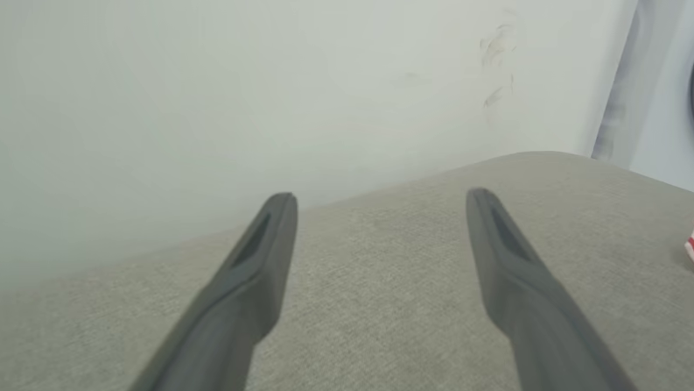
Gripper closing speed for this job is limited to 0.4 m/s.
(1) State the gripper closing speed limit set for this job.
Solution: The gripper closing speed limit is 0.4 m/s.
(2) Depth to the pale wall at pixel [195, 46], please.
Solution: 41.6 cm
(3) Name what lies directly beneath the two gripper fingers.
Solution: a grey, fabric-like surface
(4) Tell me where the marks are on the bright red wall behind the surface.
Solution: The wall is pale rather than bright red, and its marks are towards the upper right.
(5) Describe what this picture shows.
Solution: Two grey gripper fingers reach over a mostly bare, textured grey surface in front of a pale, scuffed wall, with a bit of something red and white at the right edge.
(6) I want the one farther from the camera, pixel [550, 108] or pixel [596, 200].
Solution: pixel [550, 108]
